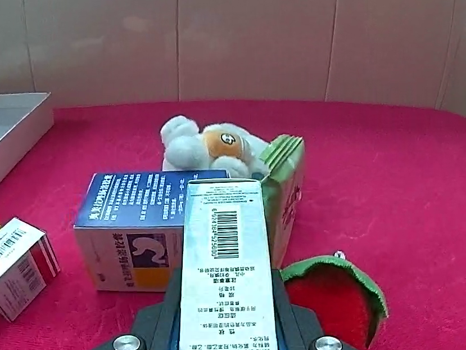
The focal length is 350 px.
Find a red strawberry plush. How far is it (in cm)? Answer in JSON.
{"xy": [334, 301], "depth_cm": 13.4}
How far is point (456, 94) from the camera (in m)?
0.443
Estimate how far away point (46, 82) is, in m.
0.397
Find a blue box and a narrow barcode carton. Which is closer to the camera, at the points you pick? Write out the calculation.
Blue box: at (137, 228), depth ≈ 15.9 cm
Narrow barcode carton: at (227, 284), depth ≈ 9.2 cm
Depths: 9.2 < 15.9
Closer to the camera: narrow barcode carton
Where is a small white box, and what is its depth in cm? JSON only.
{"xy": [10, 267], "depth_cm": 15.6}
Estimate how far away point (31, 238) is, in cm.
17.3
